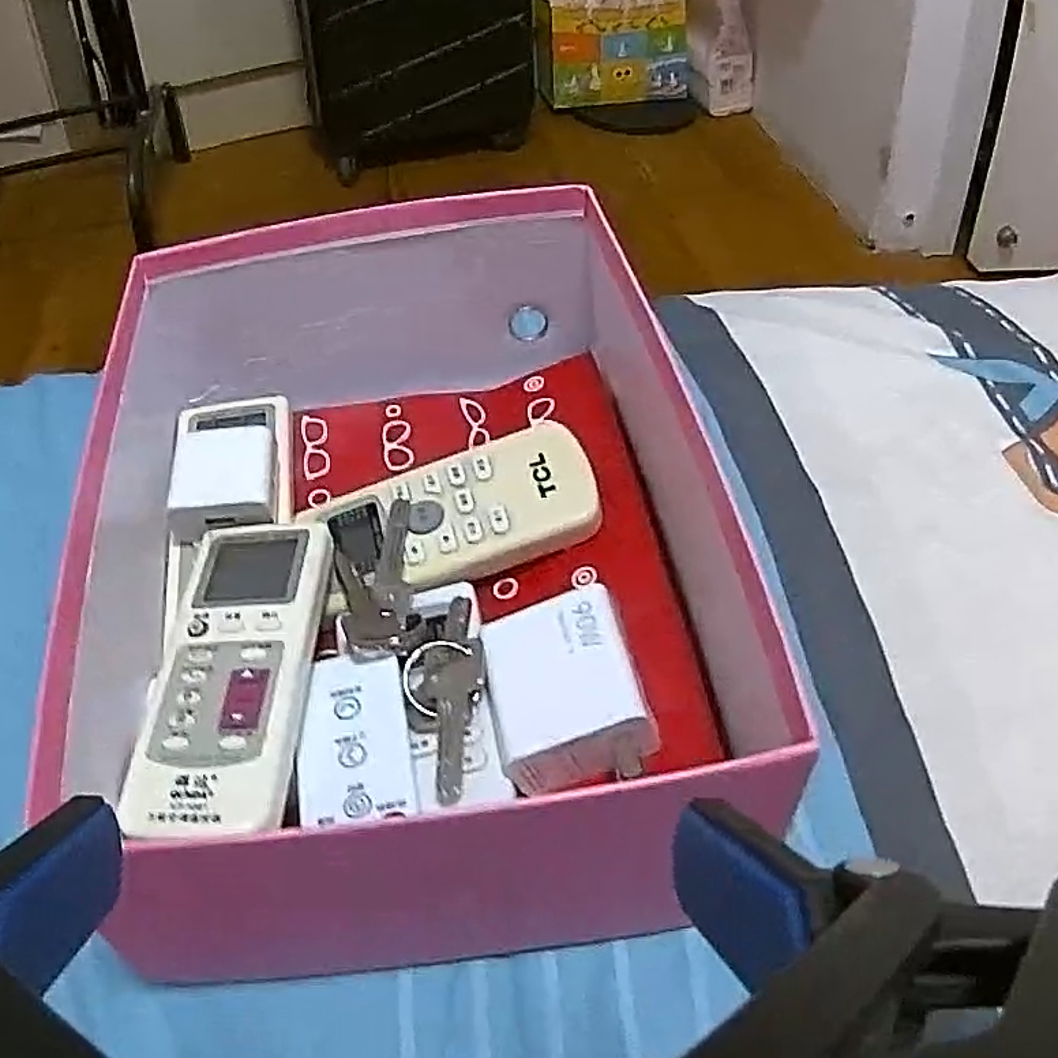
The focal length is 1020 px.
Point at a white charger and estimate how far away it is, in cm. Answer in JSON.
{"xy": [567, 696], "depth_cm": 32.0}
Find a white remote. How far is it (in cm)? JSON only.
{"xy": [227, 675], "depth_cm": 34.2}
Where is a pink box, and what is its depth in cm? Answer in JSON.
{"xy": [458, 893], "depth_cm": 26.9}
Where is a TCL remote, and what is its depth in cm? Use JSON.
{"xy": [486, 505], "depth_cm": 39.5}
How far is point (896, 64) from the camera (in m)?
1.13
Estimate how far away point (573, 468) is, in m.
0.39
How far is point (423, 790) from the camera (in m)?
0.33
